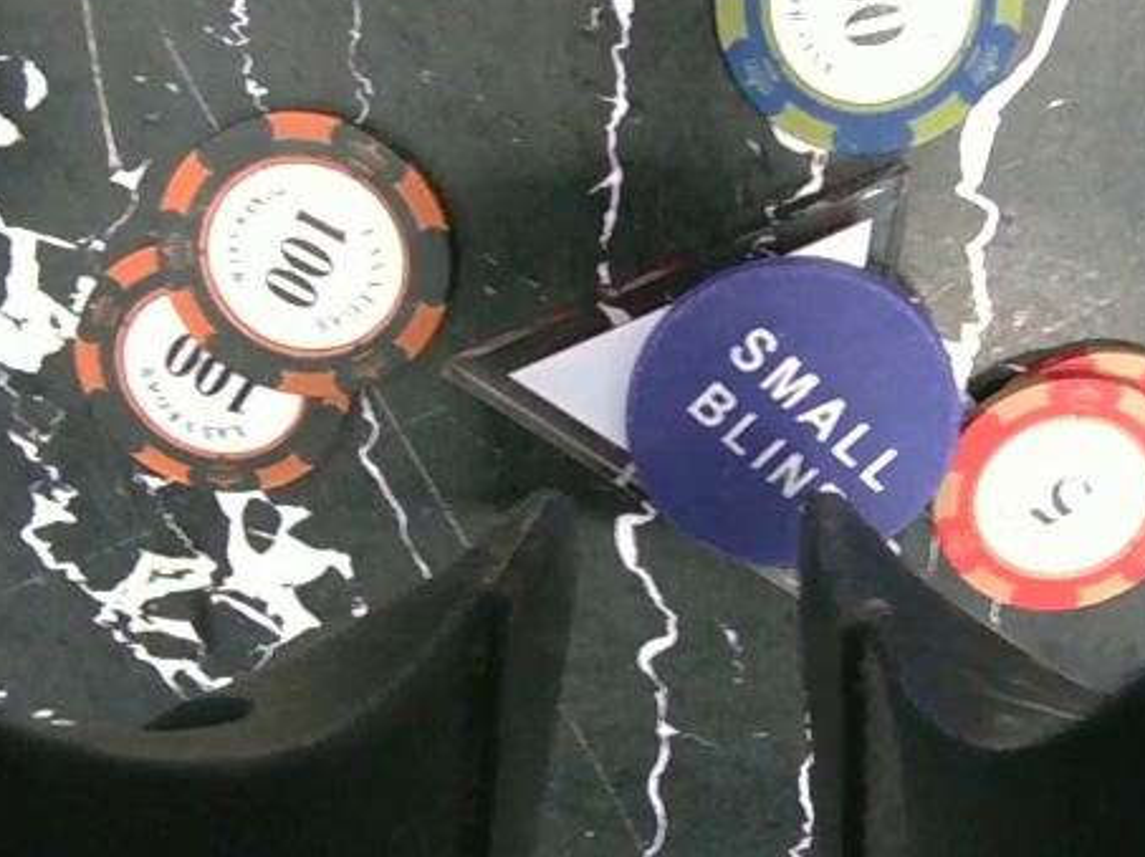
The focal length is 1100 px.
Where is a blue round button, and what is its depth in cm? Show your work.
Pixel: (792, 400)
Endpoints: (635, 459), (946, 355)
Apparent size = sqrt((946 - 635)**2 + (459 - 355)**2) = 328 px
True size ~ 4.6 cm
Depth = focal length * true size / apparent size = 1100 * 4.6 / 328 = 15.4 cm
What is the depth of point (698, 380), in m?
0.153
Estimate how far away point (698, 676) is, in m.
0.186
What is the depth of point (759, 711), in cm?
18.9
